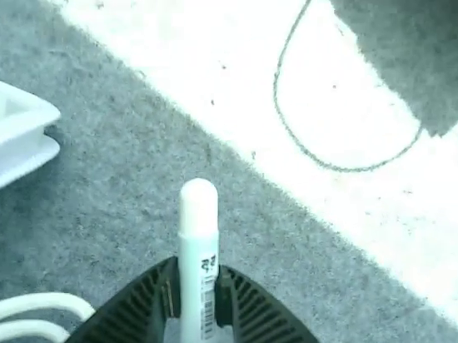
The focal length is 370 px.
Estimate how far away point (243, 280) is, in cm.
11.9
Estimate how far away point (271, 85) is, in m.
0.207
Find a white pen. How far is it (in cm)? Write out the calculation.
Position in the image: (197, 242)
Endpoints: (180, 288), (214, 288)
Apparent size = 214 − 180 = 34 px
Actual size ≈ 1.1 cm
Depth = focal length × actual size / apparent size = 370 × 1.1 / 34 = 12.0 cm
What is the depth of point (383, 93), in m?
0.214
